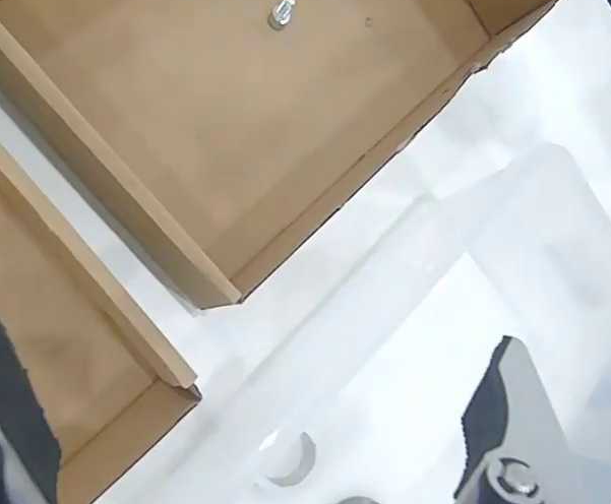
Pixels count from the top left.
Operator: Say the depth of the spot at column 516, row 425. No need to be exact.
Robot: 10 cm.
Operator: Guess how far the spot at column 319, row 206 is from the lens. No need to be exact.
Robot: 30 cm.
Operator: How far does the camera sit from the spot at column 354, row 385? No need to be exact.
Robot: 32 cm.
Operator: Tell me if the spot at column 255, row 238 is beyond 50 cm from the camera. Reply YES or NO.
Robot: NO.
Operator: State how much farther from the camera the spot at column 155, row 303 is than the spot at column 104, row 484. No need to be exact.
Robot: 8 cm.
